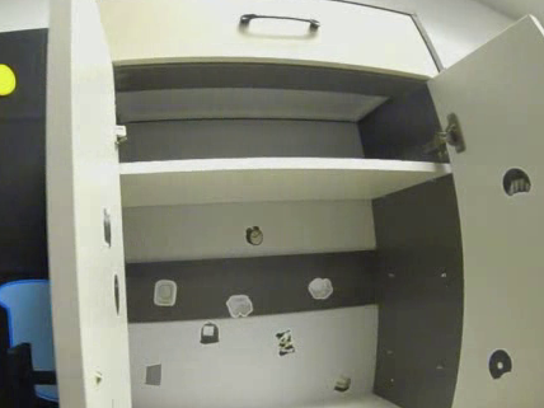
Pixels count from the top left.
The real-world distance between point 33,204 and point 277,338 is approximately 518 millimeters.
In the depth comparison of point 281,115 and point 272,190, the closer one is point 272,190.
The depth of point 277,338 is 651 millimeters.
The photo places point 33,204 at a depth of 648 millimeters.
